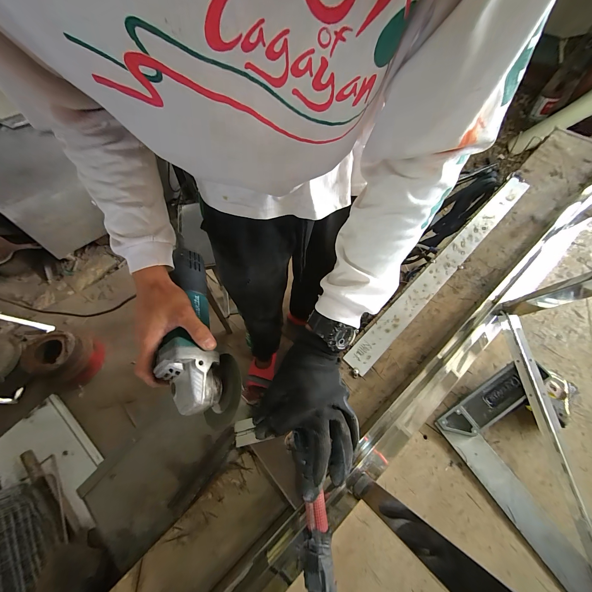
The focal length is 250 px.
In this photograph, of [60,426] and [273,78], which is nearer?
[273,78]

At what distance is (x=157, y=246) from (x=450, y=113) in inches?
13.85

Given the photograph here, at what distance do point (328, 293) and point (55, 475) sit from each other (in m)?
1.29

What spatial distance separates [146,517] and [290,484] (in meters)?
0.32

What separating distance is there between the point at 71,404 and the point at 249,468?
3.769 ft

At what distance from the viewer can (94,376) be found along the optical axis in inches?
45.20

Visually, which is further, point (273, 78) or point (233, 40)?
point (273, 78)

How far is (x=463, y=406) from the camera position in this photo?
0.40 meters

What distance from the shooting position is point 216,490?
1.160 ft

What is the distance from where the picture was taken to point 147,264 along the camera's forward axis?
334mm

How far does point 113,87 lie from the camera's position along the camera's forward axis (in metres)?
0.21

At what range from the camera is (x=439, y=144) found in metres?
0.22

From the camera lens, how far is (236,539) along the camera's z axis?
1.084 ft

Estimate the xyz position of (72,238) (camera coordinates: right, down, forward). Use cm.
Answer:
(-115.4, -29.6, 129.8)

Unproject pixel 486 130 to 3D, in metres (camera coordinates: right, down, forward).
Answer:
(0.159, -0.139, 0.211)

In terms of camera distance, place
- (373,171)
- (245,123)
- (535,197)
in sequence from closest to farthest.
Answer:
(245,123) < (373,171) < (535,197)

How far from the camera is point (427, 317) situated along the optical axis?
489mm

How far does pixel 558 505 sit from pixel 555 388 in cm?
15.9

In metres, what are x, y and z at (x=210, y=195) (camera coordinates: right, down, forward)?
(-0.145, -0.171, 0.428)

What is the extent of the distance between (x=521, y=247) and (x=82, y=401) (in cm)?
160.9

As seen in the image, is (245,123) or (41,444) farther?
(41,444)

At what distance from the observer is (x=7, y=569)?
74.1cm

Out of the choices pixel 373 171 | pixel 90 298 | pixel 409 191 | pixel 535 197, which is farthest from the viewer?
pixel 90 298
